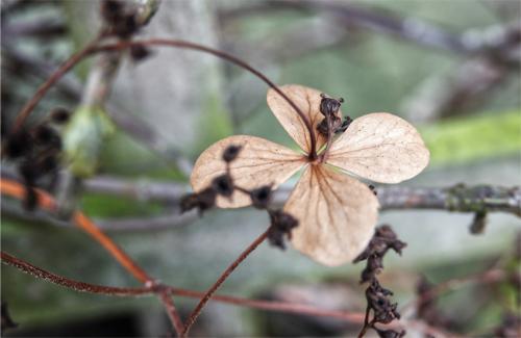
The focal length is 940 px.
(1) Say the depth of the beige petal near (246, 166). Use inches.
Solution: Maybe 5.5 in.
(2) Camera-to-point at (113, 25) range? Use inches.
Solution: Estimated at 6.7 in.
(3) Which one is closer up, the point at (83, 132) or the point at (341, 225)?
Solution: The point at (341, 225), it seems.
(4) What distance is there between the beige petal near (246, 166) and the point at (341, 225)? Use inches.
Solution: Around 0.7 in.
